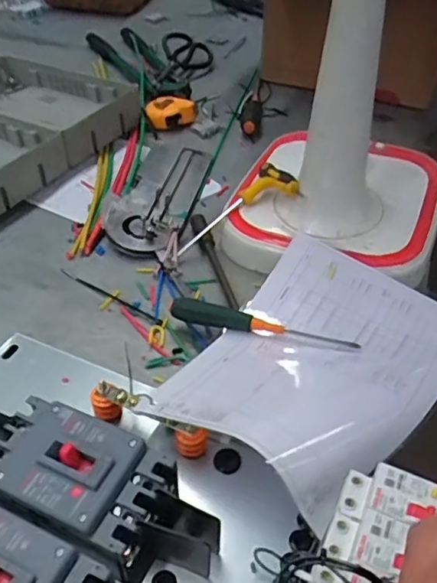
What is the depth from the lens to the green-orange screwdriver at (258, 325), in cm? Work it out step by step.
Edge pixels: (172, 302), (358, 348)
Real size across the view ≈ 19.2 cm
Size in pixels = √((358 - 172)² + (348 - 302)²) = 192 px
Focal length ≈ 560 px
Depth = focal length · real size / size in pixels = 560 · 19.2 / 192 = 56.0 cm
